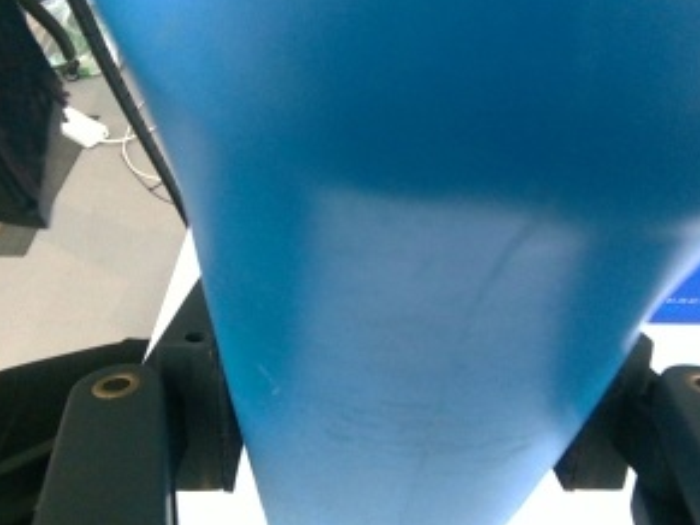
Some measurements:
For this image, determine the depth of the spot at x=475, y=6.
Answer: 3.2 centimeters
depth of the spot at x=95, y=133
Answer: 159.6 centimeters
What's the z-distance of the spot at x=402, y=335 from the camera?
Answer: 5.0 centimeters
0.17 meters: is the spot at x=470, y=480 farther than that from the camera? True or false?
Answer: false
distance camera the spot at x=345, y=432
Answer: 6.3 centimeters
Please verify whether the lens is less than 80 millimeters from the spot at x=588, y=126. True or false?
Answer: true
